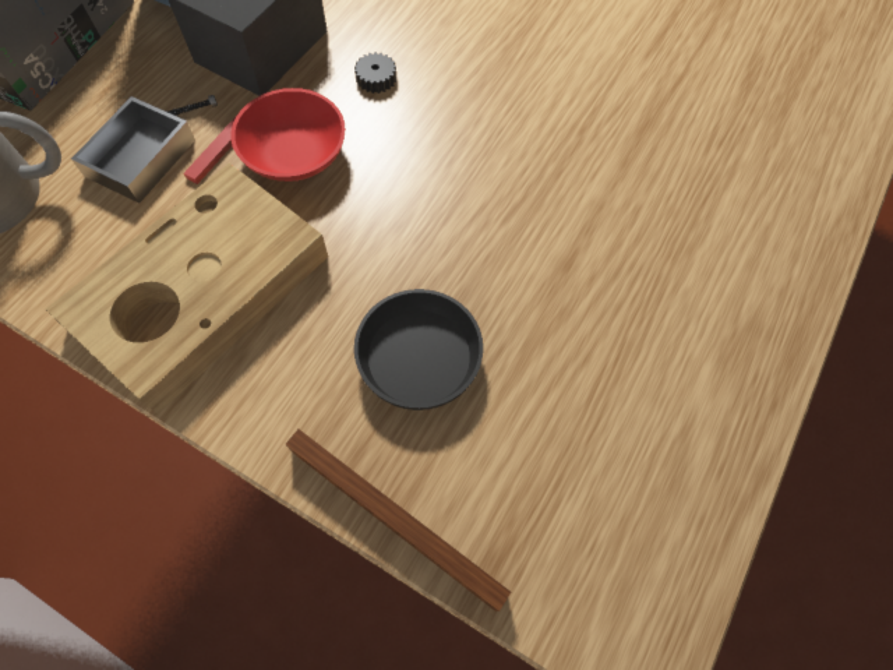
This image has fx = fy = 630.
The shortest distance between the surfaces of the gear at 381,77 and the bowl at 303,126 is 4.4 cm.
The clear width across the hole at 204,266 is 2.3 cm.
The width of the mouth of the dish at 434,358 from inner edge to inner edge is 8.1 cm.
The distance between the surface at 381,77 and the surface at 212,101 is 14.1 cm.
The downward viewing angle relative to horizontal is 65 degrees.
